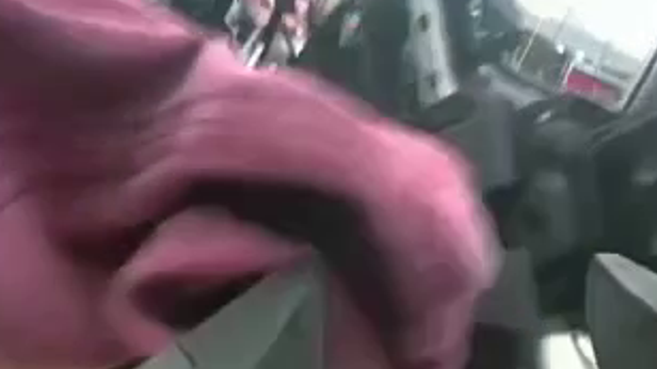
I'd like the distance from the camera to the hat at (18, 156). I need it in millimetres. Just the number. 122
Report the depth value at the spot at (30, 250). I need it in millimetres. Just the number. 121
What's the camera depth reading for the spot at (99, 135), in millimetres? Just the number. 121
Check if the spot at (197, 259) is closer to camera than the spot at (540, 229). (Y/N) Y.
camera to the spot at (116, 342) distance pls
I need it in millimetres. Just the number. 120
